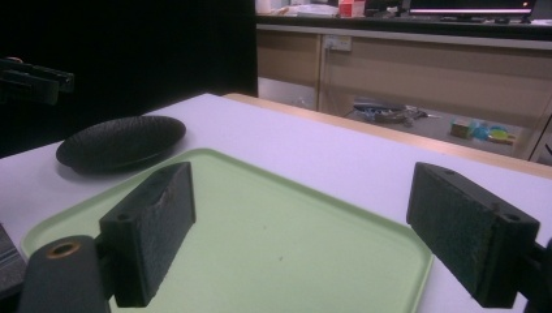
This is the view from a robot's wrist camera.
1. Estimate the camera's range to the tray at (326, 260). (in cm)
28.6 cm.
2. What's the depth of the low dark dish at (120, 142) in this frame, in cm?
52.7 cm.
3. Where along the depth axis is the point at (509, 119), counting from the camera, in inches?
52.4 in.
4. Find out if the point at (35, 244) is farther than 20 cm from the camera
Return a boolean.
True
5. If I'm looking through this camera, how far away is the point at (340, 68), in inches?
68.4 in.
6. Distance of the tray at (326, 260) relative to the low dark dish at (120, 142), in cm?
43.8 cm.
